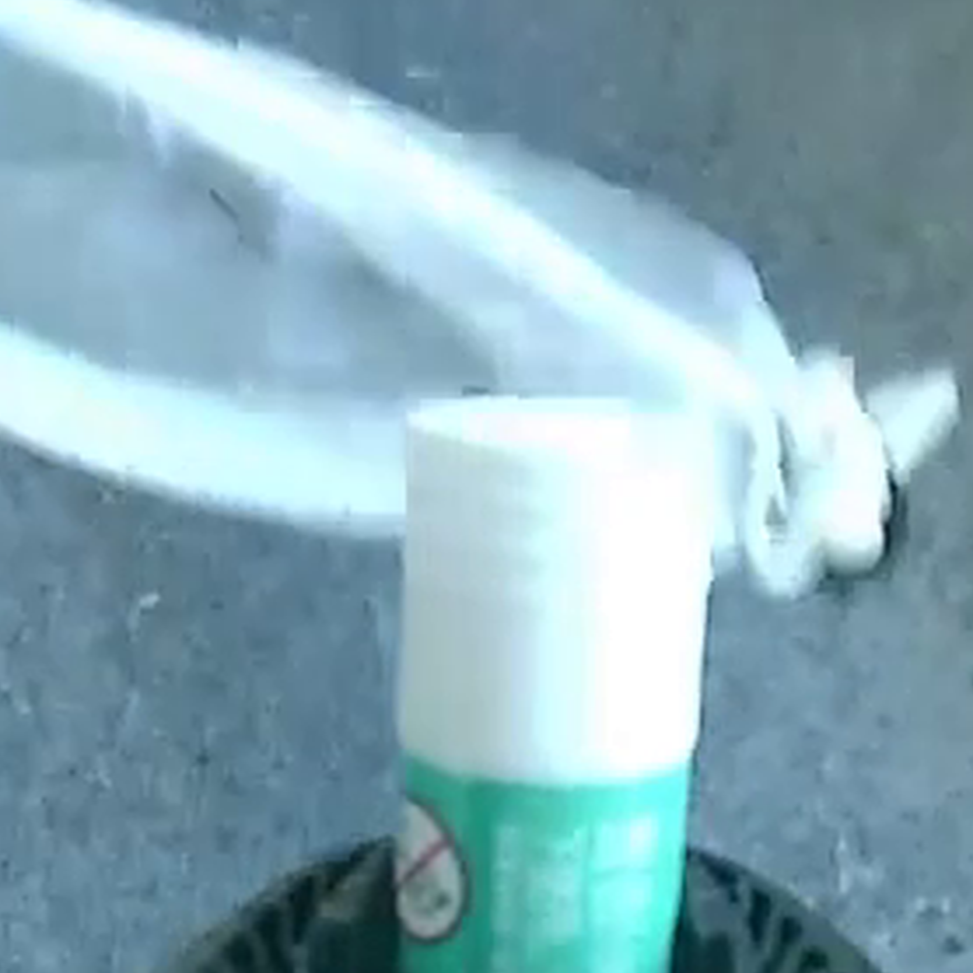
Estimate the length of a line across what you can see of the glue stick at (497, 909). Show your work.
Actual size ≈ 2.0 cm
Edge pixels: (397, 907), (673, 915)
Size in the image = √((673 - 397)² + (915 - 907)²) = 276 px
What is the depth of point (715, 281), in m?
0.369
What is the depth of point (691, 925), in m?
0.116
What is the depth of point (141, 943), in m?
0.315
